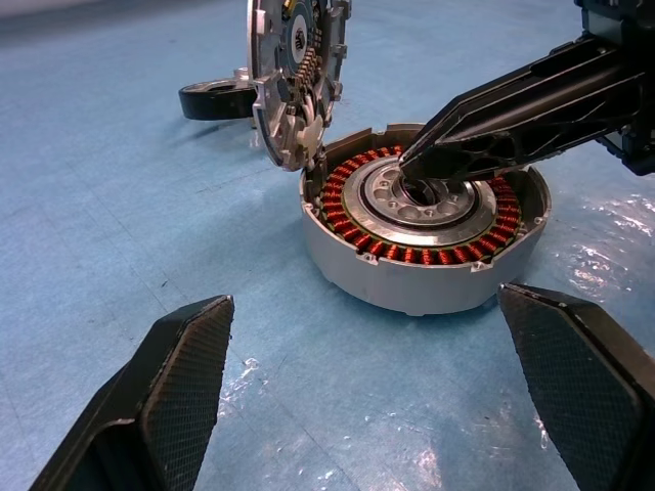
the surface at x=41, y=399 depth from viewpoint (cm): 12.3
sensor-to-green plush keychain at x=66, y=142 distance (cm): Not in frame
pixel of the motor housing: x=422, y=240
